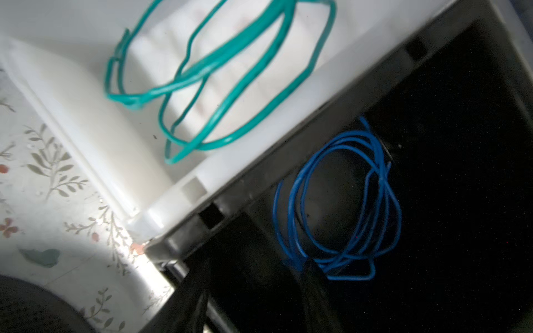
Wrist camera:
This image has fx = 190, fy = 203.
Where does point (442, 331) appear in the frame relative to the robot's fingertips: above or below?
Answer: Below.
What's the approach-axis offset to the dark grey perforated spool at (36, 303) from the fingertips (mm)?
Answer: About 14 millimetres.
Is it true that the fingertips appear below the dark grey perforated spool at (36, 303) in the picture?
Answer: No.
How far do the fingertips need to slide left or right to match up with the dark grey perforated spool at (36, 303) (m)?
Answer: Left 0.152 metres.
